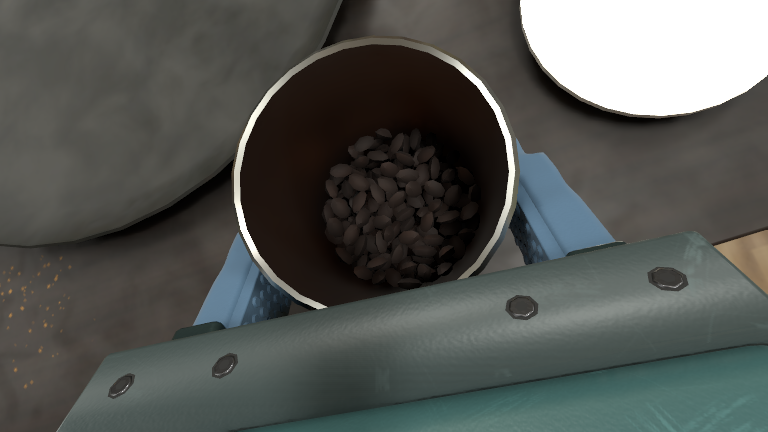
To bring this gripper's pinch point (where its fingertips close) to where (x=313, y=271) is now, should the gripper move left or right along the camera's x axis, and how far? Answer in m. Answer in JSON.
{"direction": "left", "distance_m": 0.025}

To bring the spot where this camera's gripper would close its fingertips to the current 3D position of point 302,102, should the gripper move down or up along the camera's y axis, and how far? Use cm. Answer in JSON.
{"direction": "up", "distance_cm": 1.8}

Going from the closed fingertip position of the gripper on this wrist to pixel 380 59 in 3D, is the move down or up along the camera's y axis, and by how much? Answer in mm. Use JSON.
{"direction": "up", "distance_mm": 28}

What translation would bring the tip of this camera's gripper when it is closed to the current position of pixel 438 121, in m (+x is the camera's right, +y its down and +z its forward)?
(0.018, -0.018, -0.013)

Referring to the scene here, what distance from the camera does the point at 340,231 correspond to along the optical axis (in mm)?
155

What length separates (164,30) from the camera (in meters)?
0.245

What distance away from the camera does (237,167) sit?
0.104 meters

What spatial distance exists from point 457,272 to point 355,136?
74 millimetres

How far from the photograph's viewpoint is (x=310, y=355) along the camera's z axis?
0.062 meters

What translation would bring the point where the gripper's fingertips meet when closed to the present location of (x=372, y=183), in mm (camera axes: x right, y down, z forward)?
(-6, 4, -1)

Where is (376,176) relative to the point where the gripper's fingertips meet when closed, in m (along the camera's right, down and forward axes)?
(-0.005, 0.000, 0.006)

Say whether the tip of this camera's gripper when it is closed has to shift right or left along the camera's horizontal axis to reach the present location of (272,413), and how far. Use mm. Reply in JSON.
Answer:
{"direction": "left", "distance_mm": 18}

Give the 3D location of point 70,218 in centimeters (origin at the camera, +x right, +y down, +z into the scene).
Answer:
(-19.2, 0.2, 23.3)

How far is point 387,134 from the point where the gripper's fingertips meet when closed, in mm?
16

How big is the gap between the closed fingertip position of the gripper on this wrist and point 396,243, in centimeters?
2.8

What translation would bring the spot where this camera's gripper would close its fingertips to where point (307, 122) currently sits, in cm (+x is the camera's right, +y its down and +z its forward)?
(-2.7, -1.4, -2.5)

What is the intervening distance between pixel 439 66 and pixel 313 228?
0.256 ft

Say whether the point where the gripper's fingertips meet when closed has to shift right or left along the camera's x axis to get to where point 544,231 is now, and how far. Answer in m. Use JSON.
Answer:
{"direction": "right", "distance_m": 0.035}

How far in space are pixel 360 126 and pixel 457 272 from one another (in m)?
0.072

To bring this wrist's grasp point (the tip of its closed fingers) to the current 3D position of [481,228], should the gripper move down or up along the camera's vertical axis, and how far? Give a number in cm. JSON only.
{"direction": "down", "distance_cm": 2.1}
